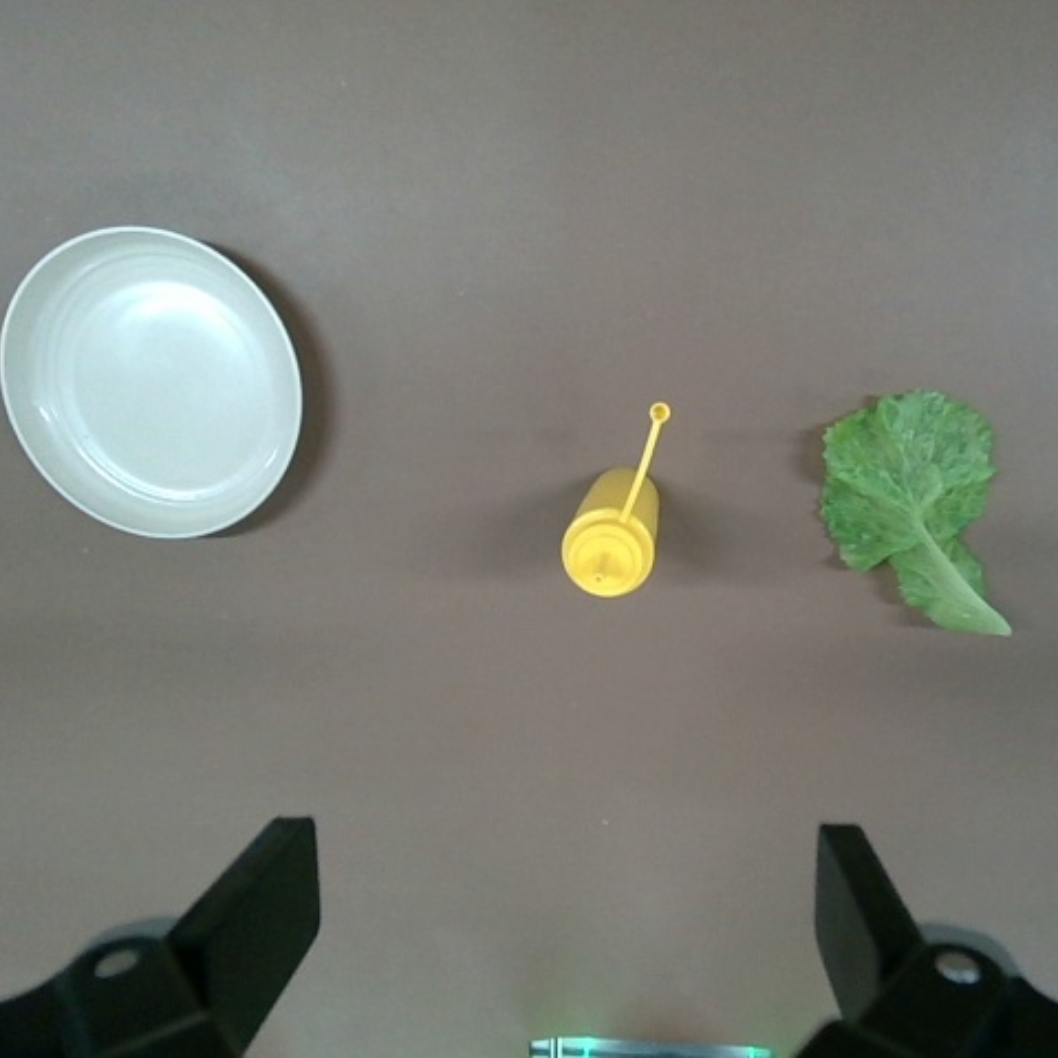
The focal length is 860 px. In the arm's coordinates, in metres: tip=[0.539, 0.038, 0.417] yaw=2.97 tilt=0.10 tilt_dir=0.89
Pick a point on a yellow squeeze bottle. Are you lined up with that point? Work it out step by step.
Yellow squeeze bottle: at (611, 534)
Spot straight below the gripper: (631, 542)
Gap right in the picture ≈ -0.010 m
Gap up in the picture ≈ 0.004 m
Picture right, in the arm's axes = (cos(yaw), sin(yaw)) = (cos(2.97), sin(2.97)) = (-0.985, 0.171)
Picture up, in the arm's axes = (-sin(yaw), cos(yaw)) = (-0.171, -0.985)
Move = gap right × picture right + gap up × picture up = -0.010 × (-0.985, 0.171) + 0.004 × (-0.171, -0.985) = (0.009, -0.006) m
New position = tip + move = (0.539, 0.038) + (0.009, -0.006) = (0.548, 0.032) m
Distance to move = √(0.009² + (-0.006)²) = 0.011 m
Lined up (within 0.02 m)? 0.011 < 0.02, so yes
